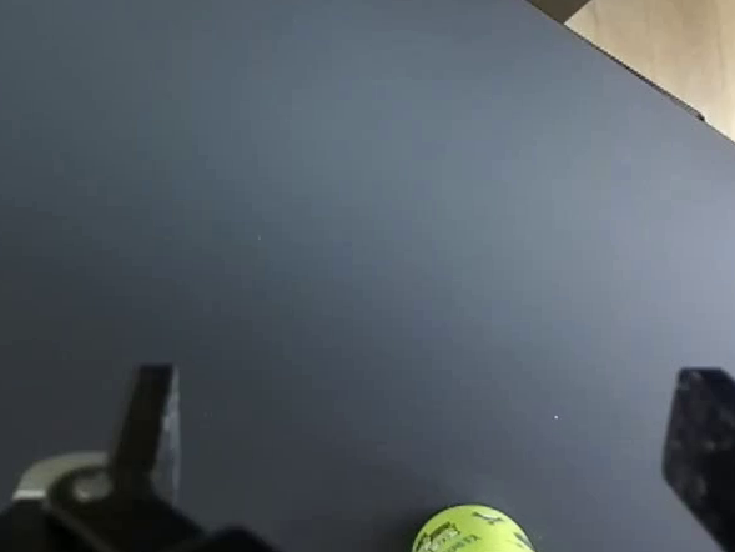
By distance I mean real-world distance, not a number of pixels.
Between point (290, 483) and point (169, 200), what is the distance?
0.22 m

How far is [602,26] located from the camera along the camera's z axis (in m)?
1.39

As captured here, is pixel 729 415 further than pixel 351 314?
No

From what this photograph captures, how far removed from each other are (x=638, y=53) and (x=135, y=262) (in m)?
0.99

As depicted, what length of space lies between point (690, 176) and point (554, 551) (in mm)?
270

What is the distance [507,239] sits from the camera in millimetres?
636

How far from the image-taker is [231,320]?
63.5cm

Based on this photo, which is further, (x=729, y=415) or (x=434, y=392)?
(x=434, y=392)

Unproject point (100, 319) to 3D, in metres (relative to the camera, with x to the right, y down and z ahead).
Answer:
(-0.190, 0.031, 0.633)

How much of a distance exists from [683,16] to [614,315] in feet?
2.94

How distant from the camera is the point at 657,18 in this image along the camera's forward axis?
1392 millimetres

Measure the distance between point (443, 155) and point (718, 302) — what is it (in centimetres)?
20.7

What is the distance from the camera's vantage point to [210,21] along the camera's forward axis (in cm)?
61.9

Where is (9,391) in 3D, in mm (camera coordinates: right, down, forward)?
(-259, 84, 635)

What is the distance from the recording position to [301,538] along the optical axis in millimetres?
648

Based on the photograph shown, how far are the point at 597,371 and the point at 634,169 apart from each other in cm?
13.8

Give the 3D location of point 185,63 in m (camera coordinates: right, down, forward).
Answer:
(-0.126, -0.146, 0.621)

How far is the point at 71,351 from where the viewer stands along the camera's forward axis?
634 millimetres

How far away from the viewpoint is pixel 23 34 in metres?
0.62

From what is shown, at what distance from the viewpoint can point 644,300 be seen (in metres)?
0.64

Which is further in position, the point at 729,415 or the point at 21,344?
the point at 21,344
